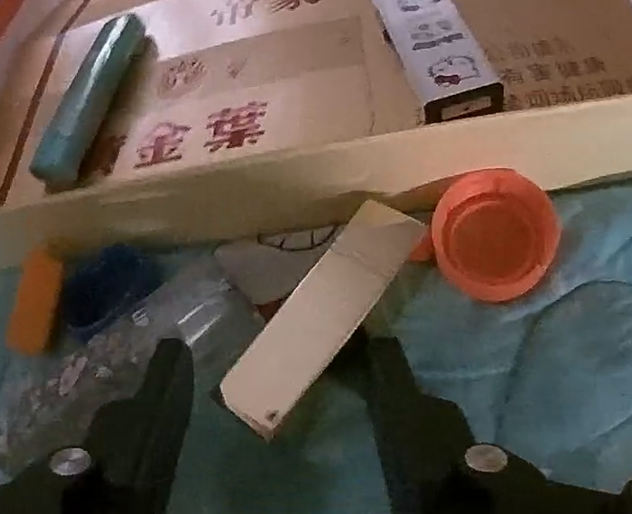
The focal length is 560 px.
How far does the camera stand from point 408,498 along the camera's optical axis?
2.99 inches

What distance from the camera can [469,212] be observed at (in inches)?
5.13

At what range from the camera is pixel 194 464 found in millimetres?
127

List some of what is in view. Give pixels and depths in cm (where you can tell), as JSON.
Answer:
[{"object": "teal tube", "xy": [91, 98], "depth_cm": 19.3}, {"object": "slim cream box", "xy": [326, 319], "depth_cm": 11.9}, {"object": "dark blue cap", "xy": [109, 287], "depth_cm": 14.5}, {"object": "clear speckled bottle", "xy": [114, 369]}, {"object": "large orange cap", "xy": [493, 247], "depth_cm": 12.6}, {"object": "long patterned box", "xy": [430, 39], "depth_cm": 16.1}]

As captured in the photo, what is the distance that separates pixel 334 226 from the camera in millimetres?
149

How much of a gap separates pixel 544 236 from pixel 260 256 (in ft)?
0.243

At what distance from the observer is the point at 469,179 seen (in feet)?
0.427

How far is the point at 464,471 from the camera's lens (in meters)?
0.076

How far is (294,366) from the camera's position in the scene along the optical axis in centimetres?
11.4

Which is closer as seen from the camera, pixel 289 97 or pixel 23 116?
pixel 289 97

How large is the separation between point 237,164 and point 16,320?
0.274ft

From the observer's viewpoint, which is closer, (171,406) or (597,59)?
(171,406)

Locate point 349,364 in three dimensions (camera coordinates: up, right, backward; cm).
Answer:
(-2.5, 0.8, -13.1)

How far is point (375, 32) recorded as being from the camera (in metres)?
0.185

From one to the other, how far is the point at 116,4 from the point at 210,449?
22.4cm

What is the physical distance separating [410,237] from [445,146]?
0.022m

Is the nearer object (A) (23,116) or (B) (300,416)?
(B) (300,416)

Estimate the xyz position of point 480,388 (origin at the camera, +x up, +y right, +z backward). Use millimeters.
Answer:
(-30, 37, -119)
